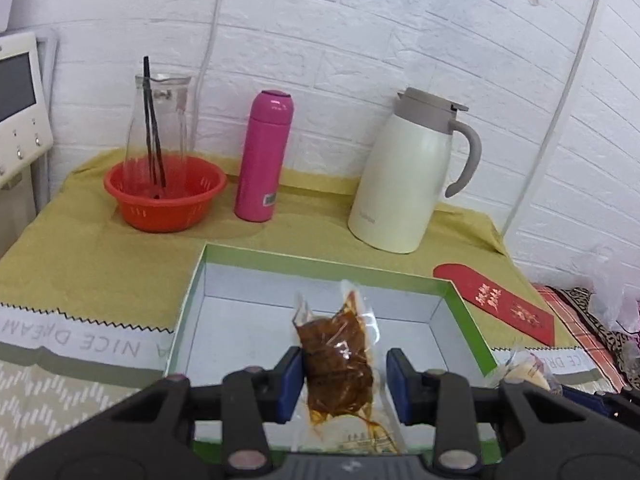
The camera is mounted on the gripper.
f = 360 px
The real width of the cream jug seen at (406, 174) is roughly 15 cm.
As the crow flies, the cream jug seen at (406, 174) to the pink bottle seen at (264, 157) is 21 cm.
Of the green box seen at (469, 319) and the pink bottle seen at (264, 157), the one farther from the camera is the pink bottle.
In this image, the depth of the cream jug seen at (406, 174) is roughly 53 cm.
